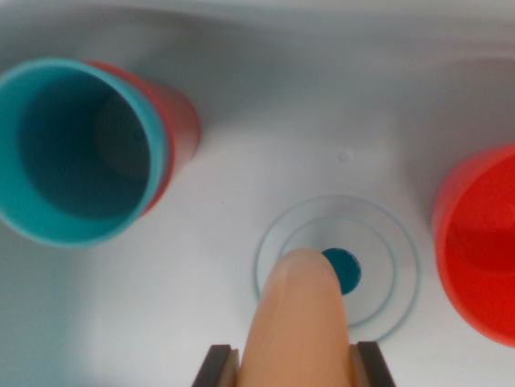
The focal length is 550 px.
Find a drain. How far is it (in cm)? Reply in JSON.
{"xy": [339, 259], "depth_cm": 19.8}
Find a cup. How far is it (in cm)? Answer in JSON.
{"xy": [77, 151], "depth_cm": 16.6}
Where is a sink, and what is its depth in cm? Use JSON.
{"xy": [301, 67], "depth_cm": 18.4}
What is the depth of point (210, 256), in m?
0.20
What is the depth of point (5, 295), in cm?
16.1
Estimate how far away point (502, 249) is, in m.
0.19
